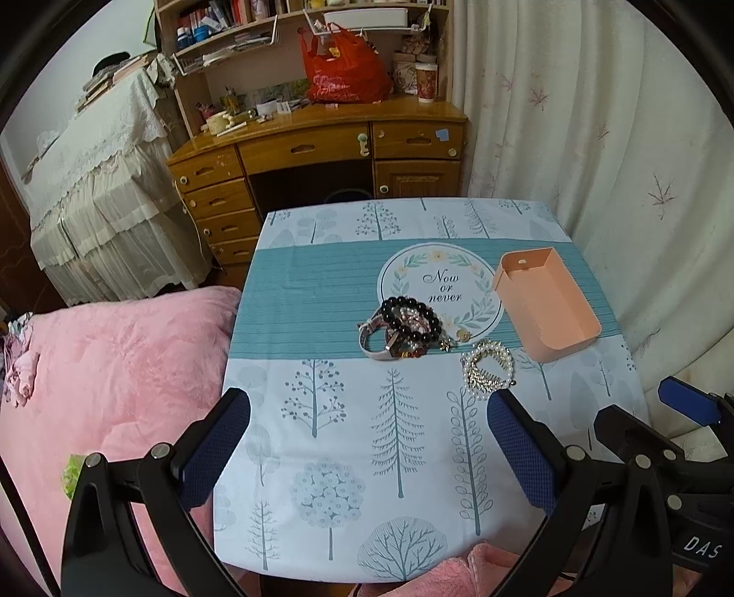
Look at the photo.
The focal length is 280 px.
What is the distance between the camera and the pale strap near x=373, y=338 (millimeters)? 388 millimeters
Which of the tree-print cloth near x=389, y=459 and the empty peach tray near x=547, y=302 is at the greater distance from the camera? the empty peach tray
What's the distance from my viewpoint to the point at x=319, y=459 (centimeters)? 29.9 centimeters
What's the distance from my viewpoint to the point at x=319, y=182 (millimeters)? 1154 millimeters
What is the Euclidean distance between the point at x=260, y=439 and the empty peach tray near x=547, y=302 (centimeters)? 47.3 centimeters
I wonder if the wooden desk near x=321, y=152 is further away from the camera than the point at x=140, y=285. nope
